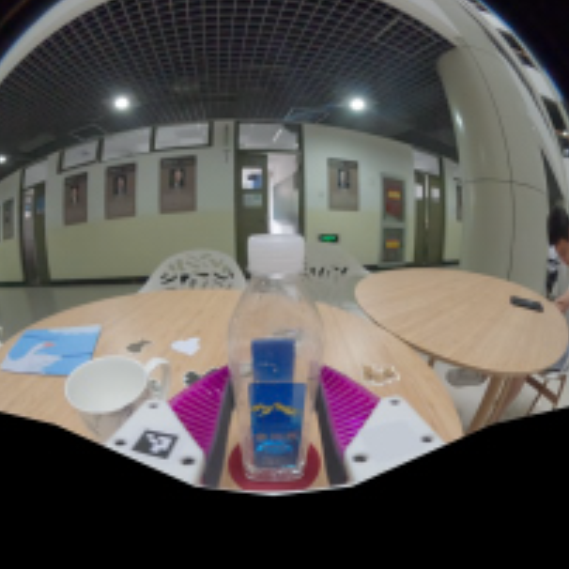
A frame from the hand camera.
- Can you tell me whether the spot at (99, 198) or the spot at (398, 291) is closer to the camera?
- the spot at (398, 291)
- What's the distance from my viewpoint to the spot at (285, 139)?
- approx. 12.9 feet
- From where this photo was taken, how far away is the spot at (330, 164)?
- approx. 13.7 feet
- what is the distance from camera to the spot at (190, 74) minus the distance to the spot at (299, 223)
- approx. -8.6 feet
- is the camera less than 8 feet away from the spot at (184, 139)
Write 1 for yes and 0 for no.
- 0
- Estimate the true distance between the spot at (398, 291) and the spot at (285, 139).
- approx. 13.6 feet
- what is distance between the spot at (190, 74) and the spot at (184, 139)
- approx. 5.6 feet
